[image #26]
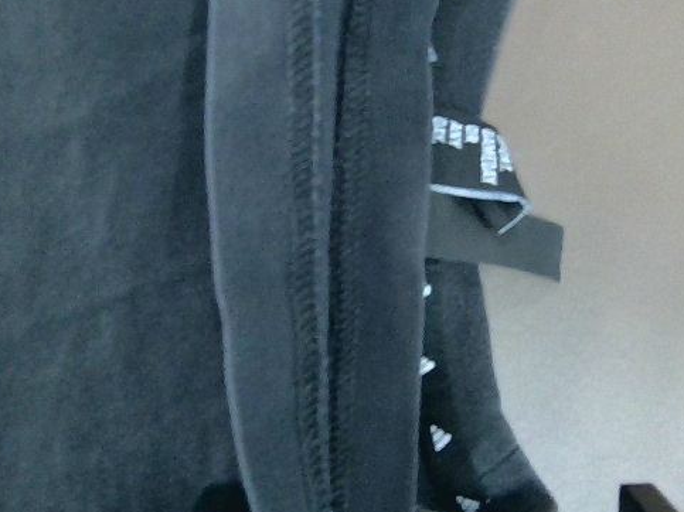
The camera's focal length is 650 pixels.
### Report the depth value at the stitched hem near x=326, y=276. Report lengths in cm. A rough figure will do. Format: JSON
{"answer_cm": 14}

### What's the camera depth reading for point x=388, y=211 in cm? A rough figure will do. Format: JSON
{"answer_cm": 15}

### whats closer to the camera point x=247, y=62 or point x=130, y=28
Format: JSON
{"answer": "point x=247, y=62"}

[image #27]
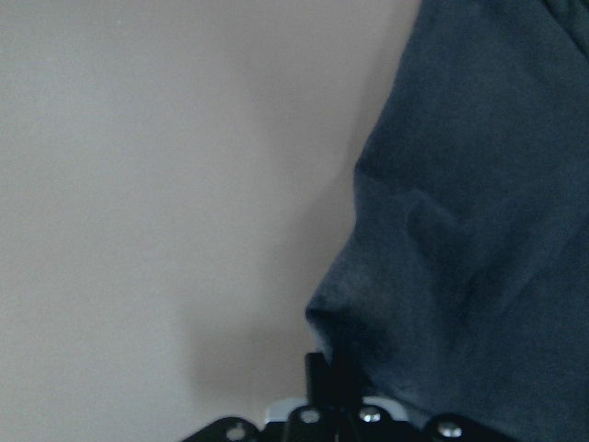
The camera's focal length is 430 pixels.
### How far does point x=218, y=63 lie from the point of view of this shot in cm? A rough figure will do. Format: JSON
{"answer_cm": 21}

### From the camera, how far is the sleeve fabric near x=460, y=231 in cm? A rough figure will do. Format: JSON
{"answer_cm": 18}

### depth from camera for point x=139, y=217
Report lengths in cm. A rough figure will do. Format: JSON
{"answer_cm": 18}

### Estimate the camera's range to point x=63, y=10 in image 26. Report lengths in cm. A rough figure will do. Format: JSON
{"answer_cm": 17}

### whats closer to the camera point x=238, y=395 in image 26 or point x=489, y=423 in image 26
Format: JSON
{"answer": "point x=238, y=395 in image 26"}

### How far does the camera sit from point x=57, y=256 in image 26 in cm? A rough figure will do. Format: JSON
{"answer_cm": 16}

